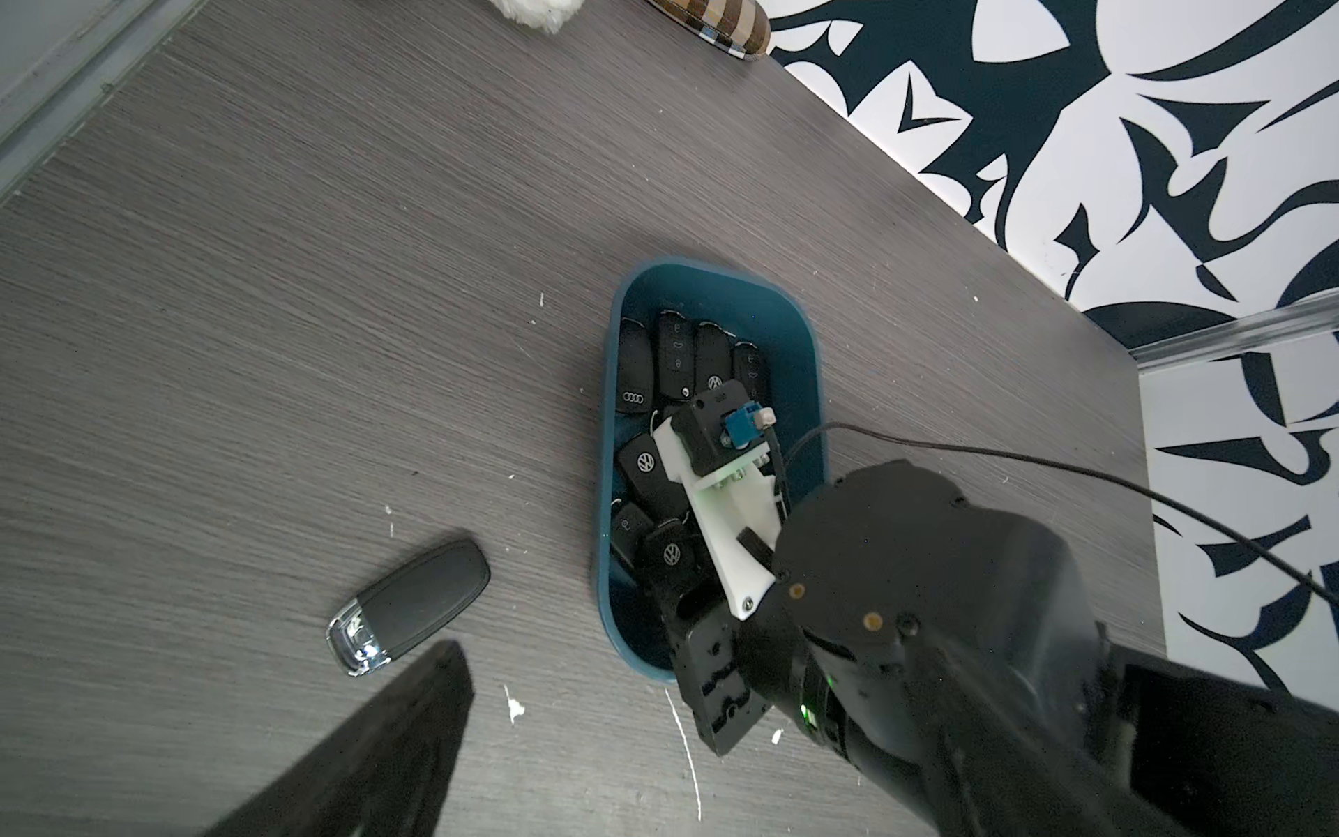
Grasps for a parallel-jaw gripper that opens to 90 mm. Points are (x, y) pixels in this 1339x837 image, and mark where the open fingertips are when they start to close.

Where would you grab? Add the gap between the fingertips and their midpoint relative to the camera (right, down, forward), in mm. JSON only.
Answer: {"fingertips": [[388, 551], [442, 650]], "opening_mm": 60, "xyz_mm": [-149, 104, 264]}

